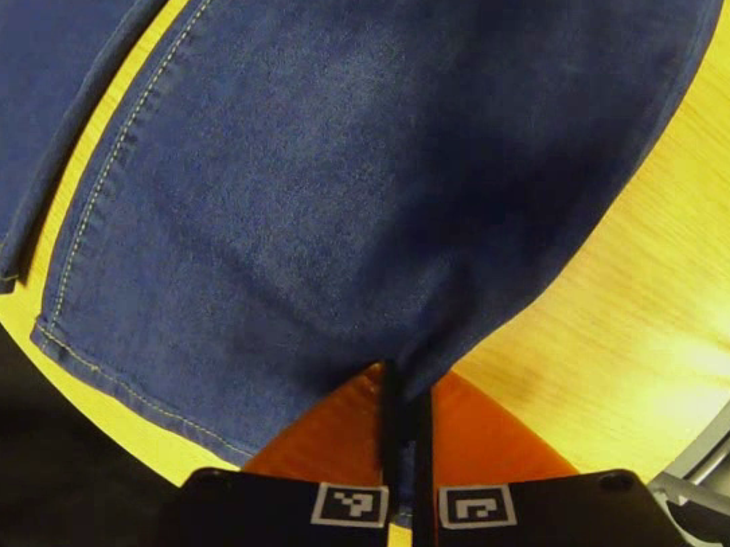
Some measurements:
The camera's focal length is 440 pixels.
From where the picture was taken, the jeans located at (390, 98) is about 122 mm away.
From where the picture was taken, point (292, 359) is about 132 mm away.
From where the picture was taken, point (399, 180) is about 128 mm away.
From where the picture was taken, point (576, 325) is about 119 mm away.
